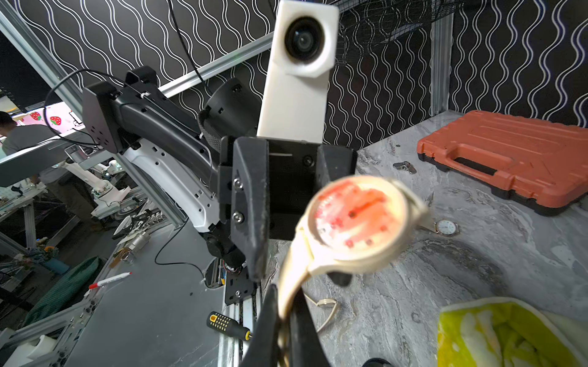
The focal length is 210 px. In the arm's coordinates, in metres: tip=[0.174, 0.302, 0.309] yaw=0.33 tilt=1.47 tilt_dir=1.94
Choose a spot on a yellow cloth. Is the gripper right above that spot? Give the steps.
Yellow cloth: pixel (503, 333)
Spot straight below the gripper: (286, 296)
Error right in the picture ≈ 0.197 m
Error up in the picture ≈ 0.071 m (measured parallel to the ground, though from here the point appears below the landing spot)
Picture right, in the arm's axes = (cos(yaw), sin(yaw)) = (cos(0.33), sin(0.33)) = (0.946, 0.324)
Picture up, in the arm's axes = (-sin(yaw), cos(yaw)) = (-0.324, 0.946)
Move = error right × picture right + error up × picture up = 0.197 × (0.946, 0.324) + 0.071 × (-0.324, 0.946) = (0.163, 0.131) m
New position = tip + move = (0.174, 0.302) + (0.163, 0.131) = (0.337, 0.433) m
Distance to move = √(0.163² + 0.131²) = 0.209 m
Lined up (within 0.02 m)? 0.209 ≥ 0.02, so no
